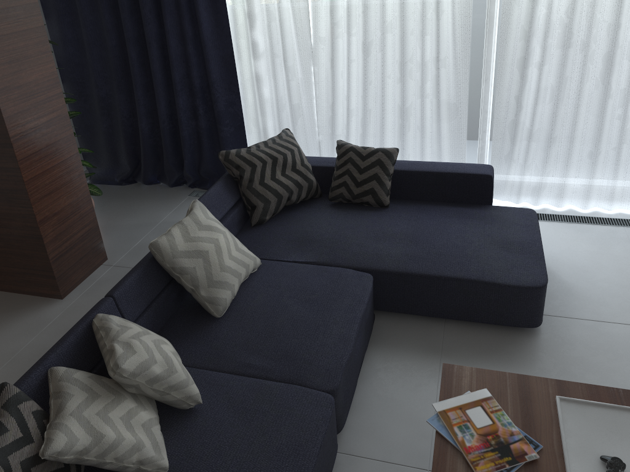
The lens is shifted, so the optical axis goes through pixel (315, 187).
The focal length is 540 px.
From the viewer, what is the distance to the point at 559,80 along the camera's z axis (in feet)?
11.5

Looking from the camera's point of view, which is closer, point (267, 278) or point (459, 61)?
point (267, 278)

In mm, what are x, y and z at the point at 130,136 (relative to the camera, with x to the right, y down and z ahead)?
(-1582, -435, 4649)

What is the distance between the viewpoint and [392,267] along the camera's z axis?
2818 millimetres

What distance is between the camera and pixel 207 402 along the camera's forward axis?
2.07 meters

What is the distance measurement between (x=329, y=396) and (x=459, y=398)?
0.48m

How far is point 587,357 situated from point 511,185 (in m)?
1.60

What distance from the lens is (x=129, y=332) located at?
202 cm

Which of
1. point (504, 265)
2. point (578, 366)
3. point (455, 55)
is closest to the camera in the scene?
point (578, 366)

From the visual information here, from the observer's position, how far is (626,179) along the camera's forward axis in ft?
12.1

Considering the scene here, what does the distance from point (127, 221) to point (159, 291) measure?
6.02 ft

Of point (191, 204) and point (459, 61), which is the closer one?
point (191, 204)

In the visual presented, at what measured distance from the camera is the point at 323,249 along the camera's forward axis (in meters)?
3.00

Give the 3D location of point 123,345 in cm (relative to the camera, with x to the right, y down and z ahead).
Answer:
(-67, 56, 191)

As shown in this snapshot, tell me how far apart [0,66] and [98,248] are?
132cm

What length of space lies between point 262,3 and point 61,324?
2.52m

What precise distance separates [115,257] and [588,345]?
2900mm

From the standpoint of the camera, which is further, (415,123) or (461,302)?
(415,123)

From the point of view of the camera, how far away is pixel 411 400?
7.89 feet

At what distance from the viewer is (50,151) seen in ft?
10.3

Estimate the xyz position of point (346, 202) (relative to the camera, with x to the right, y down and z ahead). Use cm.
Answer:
(20, 10, 345)

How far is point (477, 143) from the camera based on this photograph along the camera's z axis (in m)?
4.02

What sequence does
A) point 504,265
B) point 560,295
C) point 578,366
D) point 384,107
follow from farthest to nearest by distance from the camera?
point 384,107 → point 560,295 → point 504,265 → point 578,366
